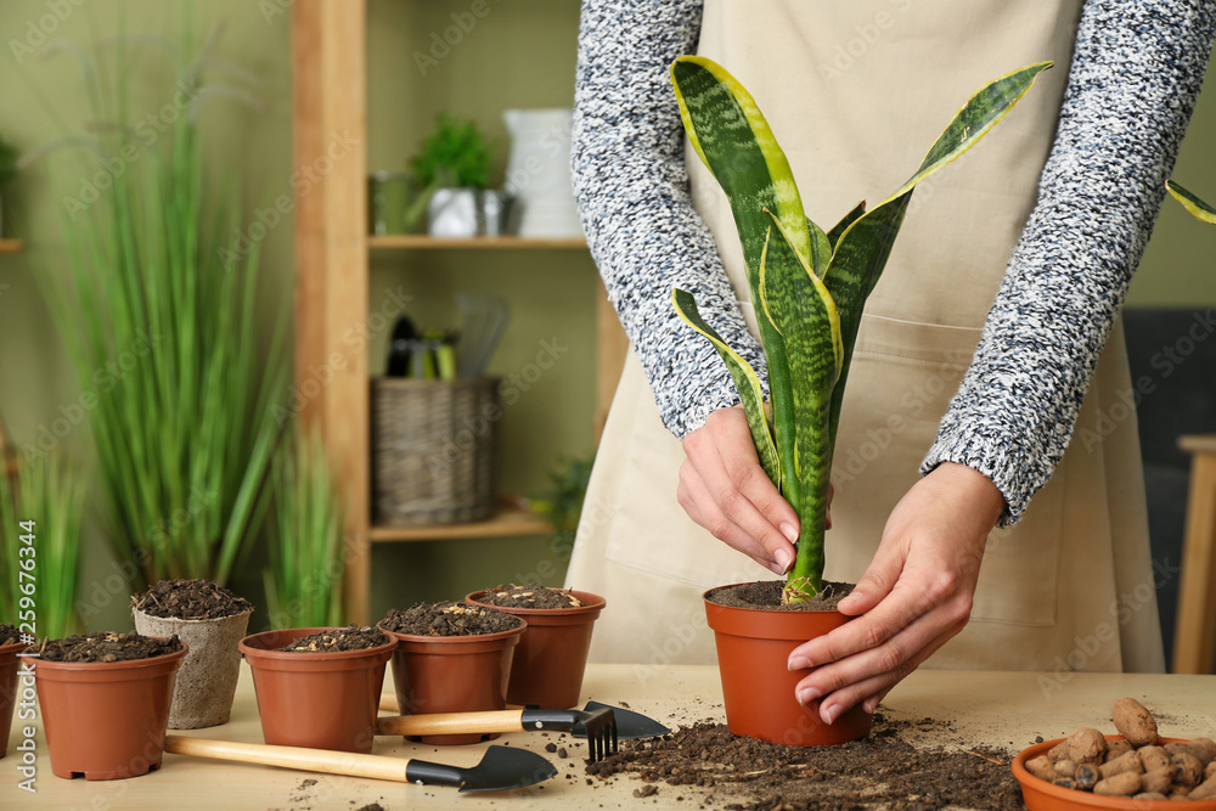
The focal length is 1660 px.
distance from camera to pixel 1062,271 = 1.18 meters
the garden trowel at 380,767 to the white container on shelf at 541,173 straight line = 1.34 meters
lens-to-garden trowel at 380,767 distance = 1.03 meters
